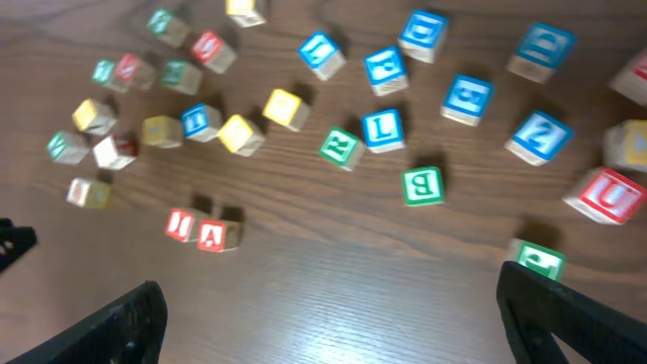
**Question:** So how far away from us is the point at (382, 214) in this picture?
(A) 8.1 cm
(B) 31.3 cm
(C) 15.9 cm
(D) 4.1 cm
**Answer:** B

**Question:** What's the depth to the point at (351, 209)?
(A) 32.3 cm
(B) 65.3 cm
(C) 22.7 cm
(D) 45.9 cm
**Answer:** A

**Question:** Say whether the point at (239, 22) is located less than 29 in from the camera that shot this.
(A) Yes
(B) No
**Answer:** A

